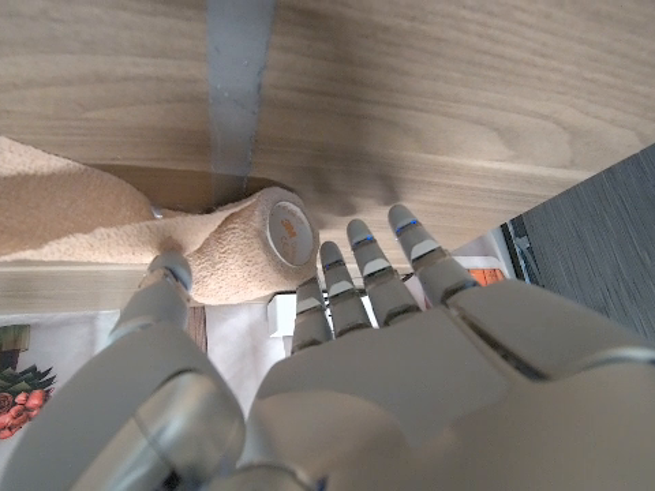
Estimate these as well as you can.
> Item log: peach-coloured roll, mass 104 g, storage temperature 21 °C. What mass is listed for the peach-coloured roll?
The listed mass of the roll is 104 g.
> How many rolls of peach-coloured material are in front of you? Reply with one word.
One
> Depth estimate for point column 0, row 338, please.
33.4 cm
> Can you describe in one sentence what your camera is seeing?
A grey robotic hand is reaching toward a partly unrolled roll of peach-coloured, textured material beside a wooden surface, with a white cloth printed with fruit below.
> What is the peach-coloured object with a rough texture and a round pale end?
It is a roll of soft-looking, textured material that is partly unrolled.
